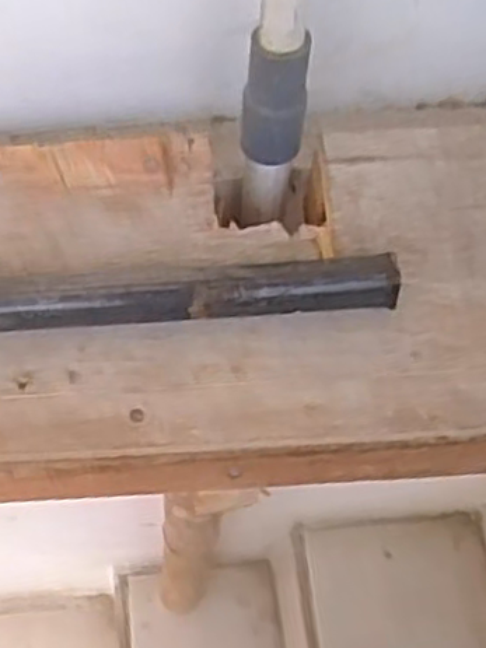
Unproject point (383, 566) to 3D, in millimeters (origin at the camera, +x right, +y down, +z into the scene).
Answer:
(181, 315, 1211)

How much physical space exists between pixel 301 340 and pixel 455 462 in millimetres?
106

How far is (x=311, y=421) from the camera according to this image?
43.3cm

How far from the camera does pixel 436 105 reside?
588mm

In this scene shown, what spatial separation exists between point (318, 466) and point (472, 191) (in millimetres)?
168

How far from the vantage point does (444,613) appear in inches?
47.04

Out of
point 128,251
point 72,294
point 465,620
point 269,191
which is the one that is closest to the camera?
point 72,294

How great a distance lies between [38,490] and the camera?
0.45 metres

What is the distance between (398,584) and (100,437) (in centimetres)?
87.3

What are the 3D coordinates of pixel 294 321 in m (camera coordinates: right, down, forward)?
(0.025, -0.001, 0.460)

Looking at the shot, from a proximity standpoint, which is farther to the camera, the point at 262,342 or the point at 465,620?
the point at 465,620

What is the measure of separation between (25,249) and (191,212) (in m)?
0.09

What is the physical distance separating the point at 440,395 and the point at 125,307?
0.505ft

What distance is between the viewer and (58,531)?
4.958ft

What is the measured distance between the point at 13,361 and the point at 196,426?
0.09 metres

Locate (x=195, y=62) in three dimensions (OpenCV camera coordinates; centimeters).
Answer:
(-2.7, -14.5, 52.2)

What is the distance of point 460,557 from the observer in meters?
1.22

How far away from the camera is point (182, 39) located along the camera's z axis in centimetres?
50.8

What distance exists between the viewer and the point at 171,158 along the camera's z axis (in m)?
0.50

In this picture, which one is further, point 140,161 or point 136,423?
point 140,161

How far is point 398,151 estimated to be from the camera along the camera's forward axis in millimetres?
517

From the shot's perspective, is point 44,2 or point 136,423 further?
point 44,2

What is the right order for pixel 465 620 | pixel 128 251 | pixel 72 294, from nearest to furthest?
pixel 72 294, pixel 128 251, pixel 465 620
